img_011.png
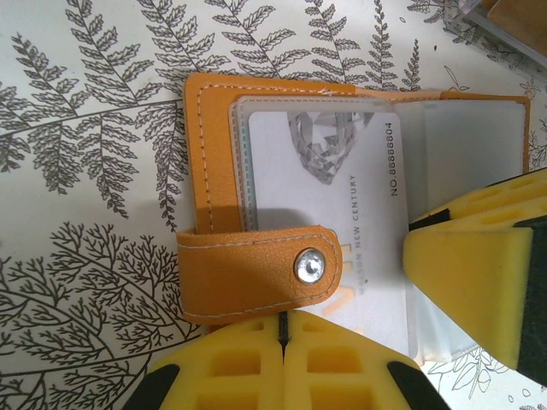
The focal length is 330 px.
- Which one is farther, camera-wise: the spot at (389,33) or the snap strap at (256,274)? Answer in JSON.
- {"estimate": "spot at (389,33)"}
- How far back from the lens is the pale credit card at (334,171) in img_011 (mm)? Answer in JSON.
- {"estimate_mm": 104}
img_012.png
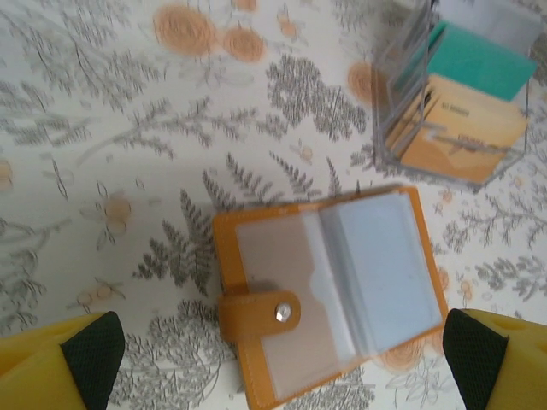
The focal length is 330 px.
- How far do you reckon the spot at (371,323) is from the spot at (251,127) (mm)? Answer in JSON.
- {"estimate_mm": 147}
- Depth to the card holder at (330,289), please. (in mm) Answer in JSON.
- {"estimate_mm": 201}
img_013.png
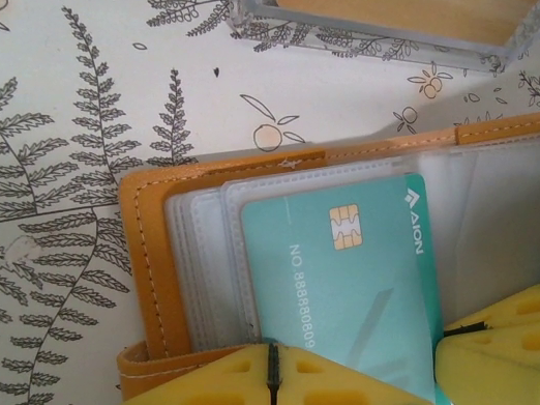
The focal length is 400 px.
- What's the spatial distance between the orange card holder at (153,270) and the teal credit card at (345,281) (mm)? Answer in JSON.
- {"estimate_mm": 48}
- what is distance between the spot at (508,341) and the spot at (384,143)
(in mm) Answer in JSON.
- {"estimate_mm": 63}
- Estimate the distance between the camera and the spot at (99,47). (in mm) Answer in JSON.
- {"estimate_mm": 100}
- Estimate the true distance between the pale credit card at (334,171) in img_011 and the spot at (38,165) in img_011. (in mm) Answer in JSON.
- {"estimate_mm": 79}
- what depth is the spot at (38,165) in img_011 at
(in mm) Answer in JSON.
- {"estimate_mm": 78}
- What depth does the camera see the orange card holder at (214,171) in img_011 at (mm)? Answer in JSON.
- {"estimate_mm": 90}
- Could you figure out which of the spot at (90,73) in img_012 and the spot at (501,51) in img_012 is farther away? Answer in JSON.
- {"estimate": "spot at (501,51) in img_012"}
